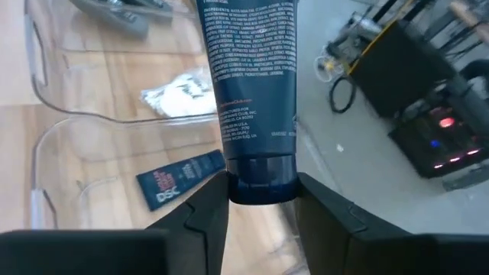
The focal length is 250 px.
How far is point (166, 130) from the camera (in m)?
0.33
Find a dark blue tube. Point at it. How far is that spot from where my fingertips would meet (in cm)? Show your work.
Where the fingertips would meet: at (266, 181), depth ≈ 10.9 cm
Dark blue tube: at (250, 91), depth ≈ 9.4 cm
Ahead = object depth − fingertip depth = 9.4 − 10.9 = -1.5 cm
Right of the fingertips ≈ -0.7 cm
Down from the fingertips ≈ -3.7 cm
Distance = √(ahead² + right² + down²) = √((-1.5)² + (-0.7)² + (-3.7)²) = 4.1 cm
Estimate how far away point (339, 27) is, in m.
2.94
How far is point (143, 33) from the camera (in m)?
0.39
